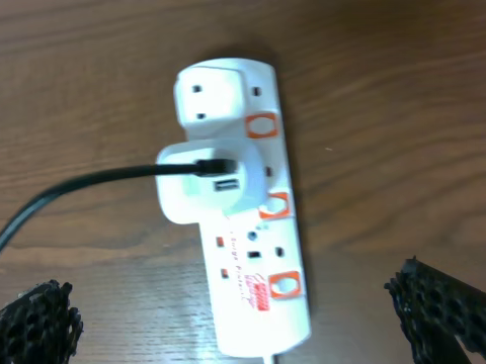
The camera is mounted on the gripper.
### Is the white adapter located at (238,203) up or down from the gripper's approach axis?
down

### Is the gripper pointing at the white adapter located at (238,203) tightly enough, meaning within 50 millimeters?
yes

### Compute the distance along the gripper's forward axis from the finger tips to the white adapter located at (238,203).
about 96 millimeters

